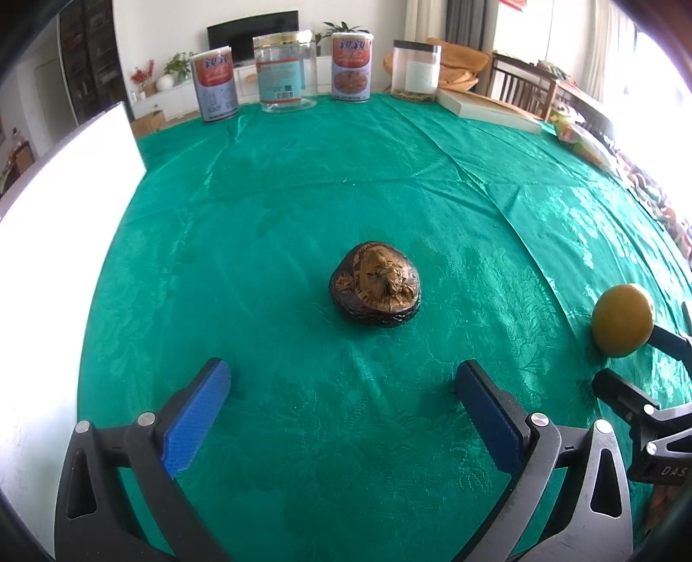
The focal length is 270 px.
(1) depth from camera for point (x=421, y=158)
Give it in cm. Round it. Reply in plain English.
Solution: In camera coordinates, point (x=421, y=158) has a depth of 23 centimeters.
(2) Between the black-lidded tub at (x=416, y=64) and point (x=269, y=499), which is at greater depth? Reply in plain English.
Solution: Seen from the camera, of the black-lidded tub at (x=416, y=64) and point (x=269, y=499) the further one is the black-lidded tub at (x=416, y=64).
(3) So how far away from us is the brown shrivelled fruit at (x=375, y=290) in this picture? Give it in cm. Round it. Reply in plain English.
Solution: The estimated depth of the brown shrivelled fruit at (x=375, y=290) from the camera is 11 centimeters.
